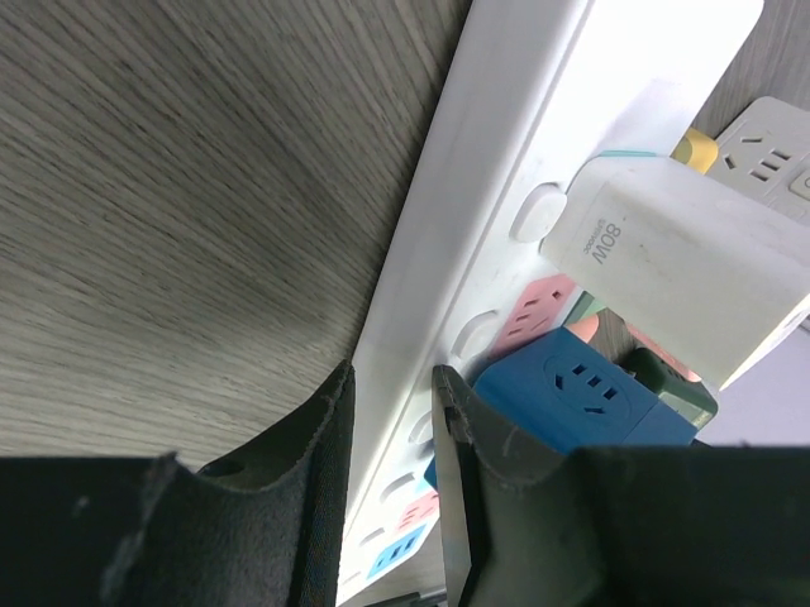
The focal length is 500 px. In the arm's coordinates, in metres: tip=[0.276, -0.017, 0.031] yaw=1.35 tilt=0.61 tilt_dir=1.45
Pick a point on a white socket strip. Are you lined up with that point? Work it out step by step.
White socket strip: pixel (558, 82)
Spot straight below the gripper: (392, 364)
Error right in the image ~ 0.033 m
Error up in the image ~ 0.080 m
Image right, in the arm's axes = (cos(yaw), sin(yaw)) = (cos(1.35), sin(1.35)) = (0.219, 0.976)
Image up, in the arm's axes = (-sin(yaw), cos(yaw)) = (-0.976, 0.219)
Move = error right * image right + error up * image up = 0.033 * (0.219, 0.976) + 0.080 * (-0.976, 0.219) = (-0.071, 0.050) m
Target = tip + move = (0.276, -0.017) + (-0.071, 0.050) = (0.205, 0.033) m
Length of the move = sqrt((-0.071)**2 + 0.050**2) = 0.087 m
Lined up (within 0.02 m)? 0.087 >= 0.02, so no
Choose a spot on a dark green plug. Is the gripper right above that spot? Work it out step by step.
Dark green plug: pixel (687, 397)
Spot straight below the gripper: (392, 364)
Error right in the image ~ 0.251 m
Error up in the image ~ -0.202 m
Image right, in the arm's axes = (cos(yaw), sin(yaw)) = (cos(1.35), sin(1.35)) = (0.219, 0.976)
Image up, in the arm's axes = (-sin(yaw), cos(yaw)) = (-0.976, 0.219)
Move = error right * image right + error up * image up = 0.251 * (0.219, 0.976) + (-0.202) * (-0.976, 0.219) = (0.252, 0.201) m
Target = tip + move = (0.276, -0.017) + (0.252, 0.201) = (0.528, 0.184) m
Length of the move = sqrt(0.252**2 + 0.201**2) = 0.322 m
Lined up (within 0.02 m)? 0.322 >= 0.02, so no
